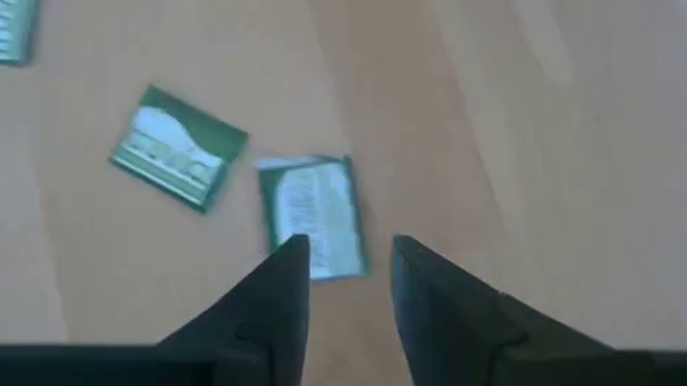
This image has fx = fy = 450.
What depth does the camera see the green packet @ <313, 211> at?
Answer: 18.3 cm
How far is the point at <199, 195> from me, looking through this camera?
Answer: 18.6 cm
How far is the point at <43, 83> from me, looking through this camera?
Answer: 19.4 cm
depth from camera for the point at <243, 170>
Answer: 18.7 cm
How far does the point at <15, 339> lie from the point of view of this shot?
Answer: 18.2 cm
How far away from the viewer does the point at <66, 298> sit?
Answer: 18.4 cm
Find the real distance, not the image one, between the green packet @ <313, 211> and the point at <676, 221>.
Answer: 13.8 cm
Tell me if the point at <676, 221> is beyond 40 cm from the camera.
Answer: no
